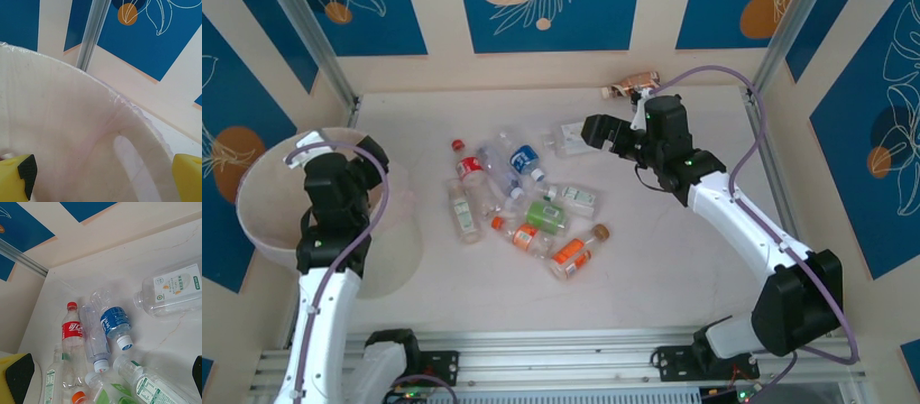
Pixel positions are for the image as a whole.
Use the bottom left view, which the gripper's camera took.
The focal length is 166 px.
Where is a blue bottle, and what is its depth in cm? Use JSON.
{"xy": [115, 322], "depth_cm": 35.5}
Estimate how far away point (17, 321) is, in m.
0.716
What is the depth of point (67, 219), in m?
0.499
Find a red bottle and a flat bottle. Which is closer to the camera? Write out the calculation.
Red bottle: pixel (71, 328), depth ≈ 43.3 cm
Flat bottle: pixel (179, 286), depth ≈ 30.7 cm
Compare the depths: 30.7 < 43.3
Answer: flat bottle
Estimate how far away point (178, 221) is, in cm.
42.7
